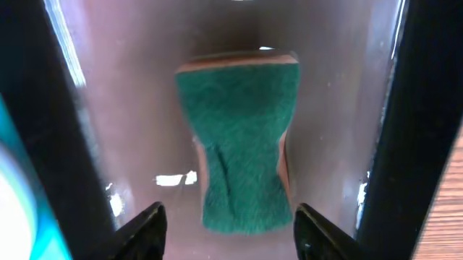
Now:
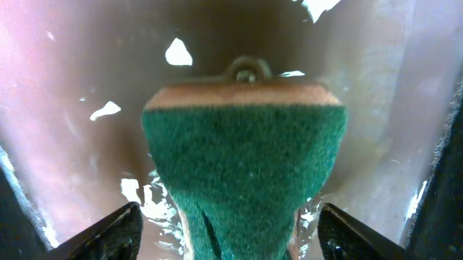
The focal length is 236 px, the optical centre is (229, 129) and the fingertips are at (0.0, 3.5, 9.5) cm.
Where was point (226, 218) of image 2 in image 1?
[231, 143]
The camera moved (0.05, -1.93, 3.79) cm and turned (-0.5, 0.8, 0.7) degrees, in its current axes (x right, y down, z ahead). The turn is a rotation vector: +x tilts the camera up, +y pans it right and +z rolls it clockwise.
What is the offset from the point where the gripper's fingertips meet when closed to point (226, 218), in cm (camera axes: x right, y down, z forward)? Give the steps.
In image 1: (231, 143)
Lens distortion: small
With the camera's turn undone = (231, 143) rotated by (0.5, -0.8, -0.7) degrees = (228, 141)
Parallax in y = 141 - 218 = -77 px
Pixels from centre = 141 - 129 = 12 px
Depth = (focal length · move down - pixels from centre · move ahead) / parallax = (236 · (-1.93) - 12 · 3.79) / (-77) = (-455.48 - 45.48) / (-77) = -500.96 / (-77) = 6.5 cm
Right of the camera = (x - centre x) · depth / focal length = (226 - 229) · 6.5 / 236 = -0.1 cm
Down from the camera = (y - centre y) · depth / focal length = (218 - 129) · 6.5 / 236 = 2.5 cm
Offset = (right, down, depth) - fingertips = (-0.1, 2.5, 6.5) - (0.0, 3.5, 9.5) = (-0.1, -1.0, -3.0) cm
Is that point where the fingertips would close? no
